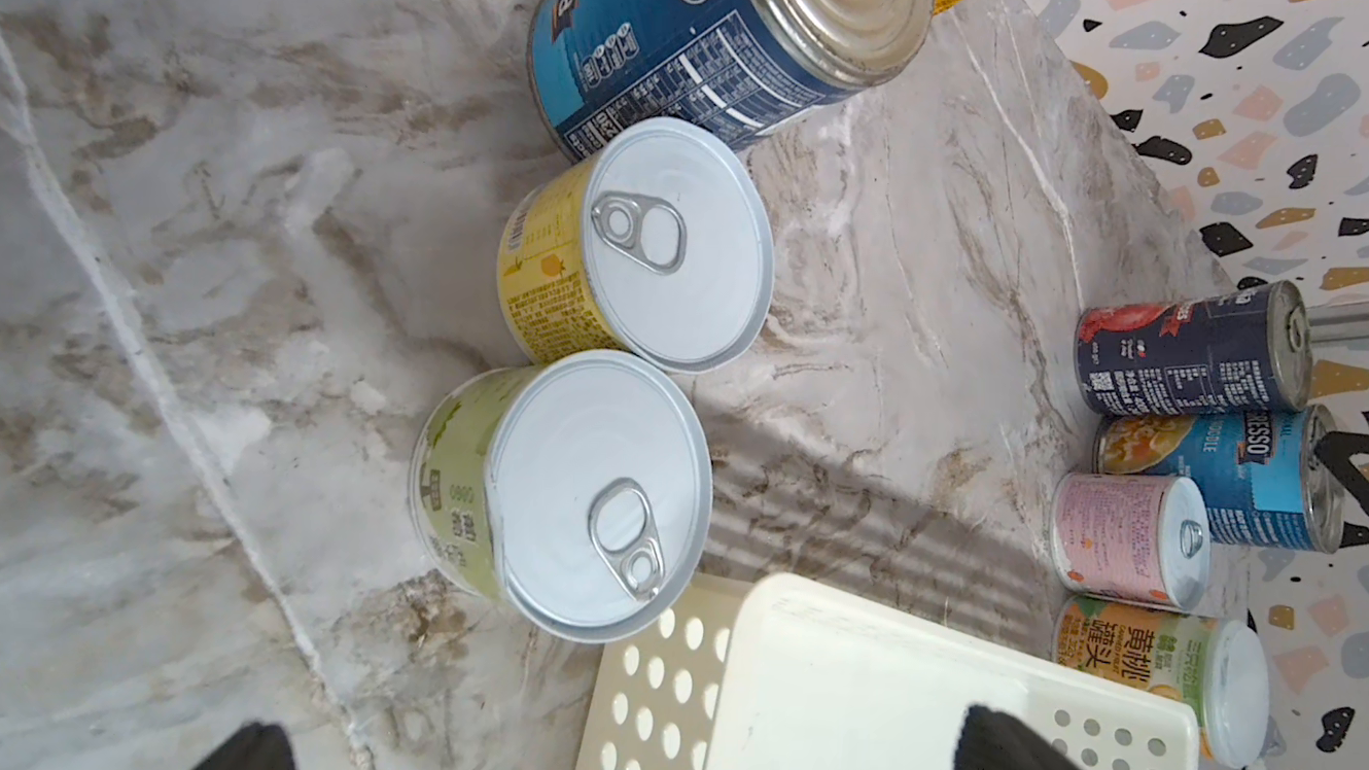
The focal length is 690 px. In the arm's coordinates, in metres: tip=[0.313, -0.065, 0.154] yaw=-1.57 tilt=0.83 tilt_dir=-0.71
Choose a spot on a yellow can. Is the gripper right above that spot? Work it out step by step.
Yellow can: at (635, 261)
Spot straight below the gripper: (354, 591)
Gap right in the image ≈ 0.060 m
Gap up in the image ≈ 0.091 m
Image right, in the arm's axes = (cos(yaw), sin(yaw)) = (cos(-1.57), sin(-1.57)) = (0.001, -1.000)
Image up, in the arm's axes = (-sin(yaw), cos(yaw)) = (1.000, 0.001)
Move = gap right · image right + gap up · image up = 0.060 · (0.001, -1.000) + 0.091 · (1.000, 0.001) = (0.091, -0.060) m
New position = tip + move = (0.313, -0.065) + (0.091, -0.060) = (0.404, -0.125) m
Length of the move = √(0.091² + (-0.060)²) = 0.109 m
Lined up (within 0.02 m)? 0.109 ≥ 0.02, so no
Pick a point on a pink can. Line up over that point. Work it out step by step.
Pink can: at (1129, 527)
Spot straight below the gripper: (354, 591)
Gap right in the image ≈ 0.432 m
Gap up in the image ≈ -0.004 m
Image right, in the arm's axes = (cos(yaw), sin(yaw)) = (cos(-1.57), sin(-1.57)) = (0.001, -1.000)
Image up, in the arm's axes = (-sin(yaw), cos(yaw)) = (1.000, 0.001)
Move = gap right · image right + gap up · image up = 0.432 · (0.001, -1.000) + (-0.004) · (1.000, 0.001) = (-0.004, -0.432) m
New position = tip + move = (0.313, -0.065) + (-0.004, -0.432) = (0.309, -0.497) m
Length of the move = √((-0.004)² + (-0.432)²) = 0.432 m
Lined up before the move (within 0.02 m)? 0.432 ≥ 0.02, so no
